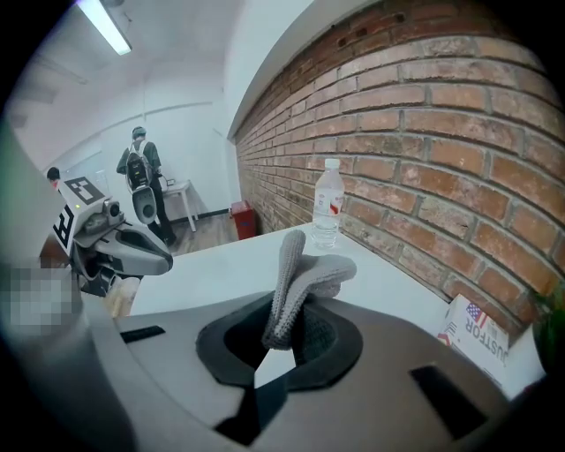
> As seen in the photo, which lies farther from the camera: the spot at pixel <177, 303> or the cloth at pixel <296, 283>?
the spot at pixel <177, 303>
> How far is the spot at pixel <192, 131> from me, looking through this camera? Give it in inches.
69.3 in
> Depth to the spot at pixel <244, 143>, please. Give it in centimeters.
141.9 cm
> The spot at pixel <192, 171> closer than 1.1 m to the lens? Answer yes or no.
no
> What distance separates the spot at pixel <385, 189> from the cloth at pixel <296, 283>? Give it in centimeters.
32.1 cm
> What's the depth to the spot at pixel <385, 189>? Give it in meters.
0.270 m
